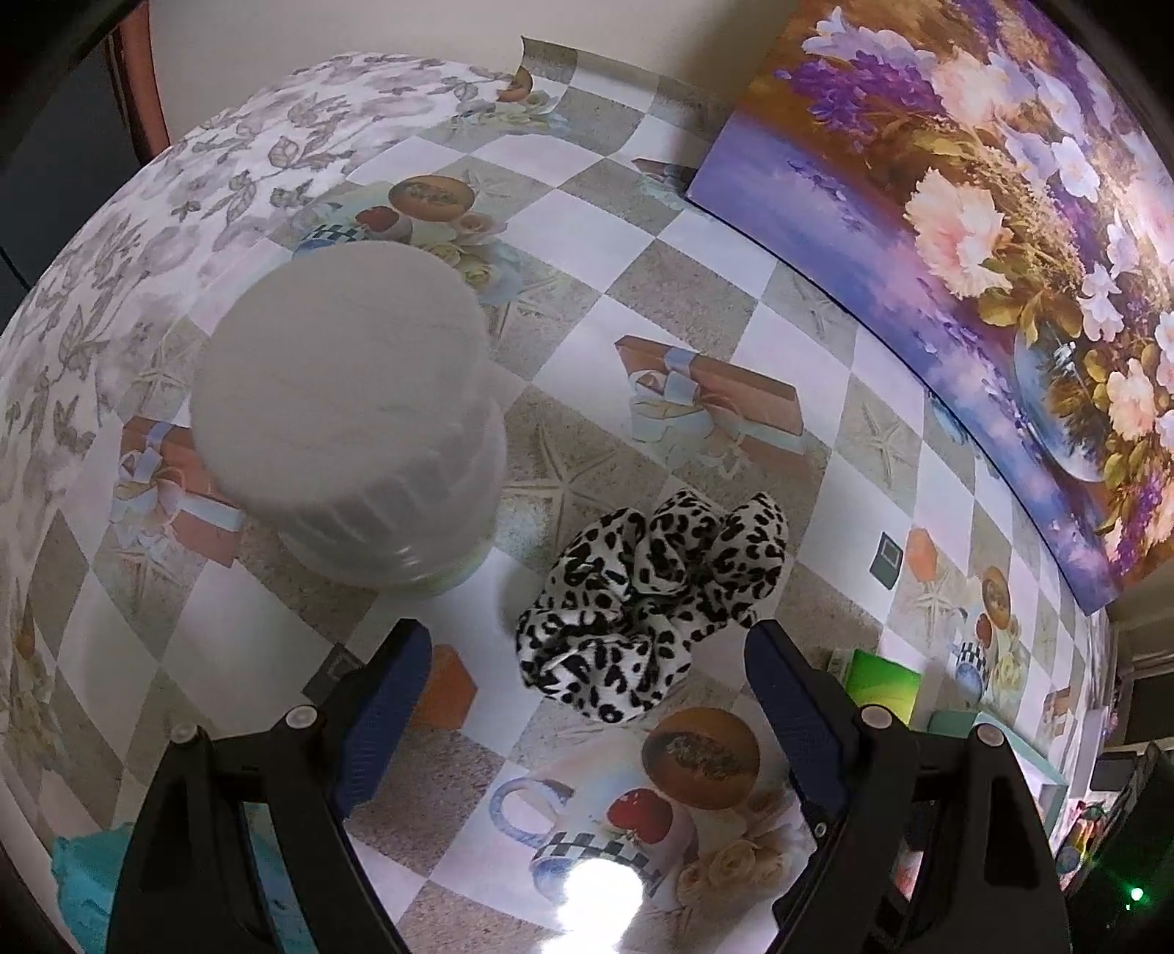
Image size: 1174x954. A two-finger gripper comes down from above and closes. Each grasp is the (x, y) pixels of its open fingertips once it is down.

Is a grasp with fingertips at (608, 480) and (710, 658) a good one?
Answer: Yes

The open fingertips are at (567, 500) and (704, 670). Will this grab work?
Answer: Yes

